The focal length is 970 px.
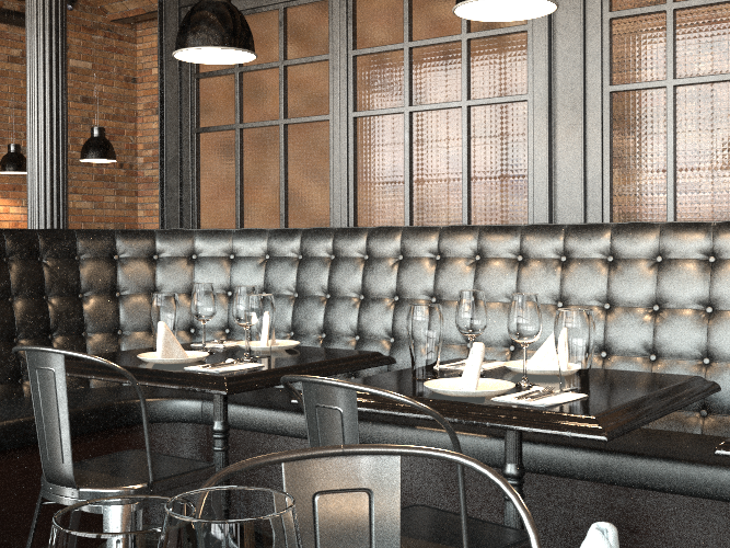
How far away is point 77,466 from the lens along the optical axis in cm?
297

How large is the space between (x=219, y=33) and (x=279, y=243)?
1.42m

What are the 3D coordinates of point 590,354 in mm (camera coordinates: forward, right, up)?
(2482, 571, -203)

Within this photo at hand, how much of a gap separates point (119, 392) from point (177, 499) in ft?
12.1

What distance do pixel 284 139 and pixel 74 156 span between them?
546 cm

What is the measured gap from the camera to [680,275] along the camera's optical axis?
339cm

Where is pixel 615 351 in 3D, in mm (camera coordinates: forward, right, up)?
(3481, 891, -274)

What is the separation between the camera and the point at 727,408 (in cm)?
323

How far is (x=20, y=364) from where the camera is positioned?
407cm

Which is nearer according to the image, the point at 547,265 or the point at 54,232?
the point at 547,265

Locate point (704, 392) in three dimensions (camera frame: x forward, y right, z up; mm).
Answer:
(2671, 922, -322)

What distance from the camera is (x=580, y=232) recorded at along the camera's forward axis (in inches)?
143

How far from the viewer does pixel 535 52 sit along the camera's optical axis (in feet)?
13.7

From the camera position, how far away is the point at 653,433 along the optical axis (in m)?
3.23

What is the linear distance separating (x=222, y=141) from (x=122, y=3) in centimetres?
527

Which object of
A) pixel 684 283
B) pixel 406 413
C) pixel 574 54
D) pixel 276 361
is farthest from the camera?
pixel 574 54

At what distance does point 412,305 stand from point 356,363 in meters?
0.60

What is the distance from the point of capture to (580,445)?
305 centimetres

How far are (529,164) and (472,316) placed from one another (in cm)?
164

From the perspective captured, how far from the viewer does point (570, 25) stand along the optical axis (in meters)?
4.09

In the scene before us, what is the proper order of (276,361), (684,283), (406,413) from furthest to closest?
(684,283)
(276,361)
(406,413)

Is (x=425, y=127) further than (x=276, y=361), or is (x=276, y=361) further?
(x=425, y=127)

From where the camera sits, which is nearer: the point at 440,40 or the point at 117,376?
the point at 117,376
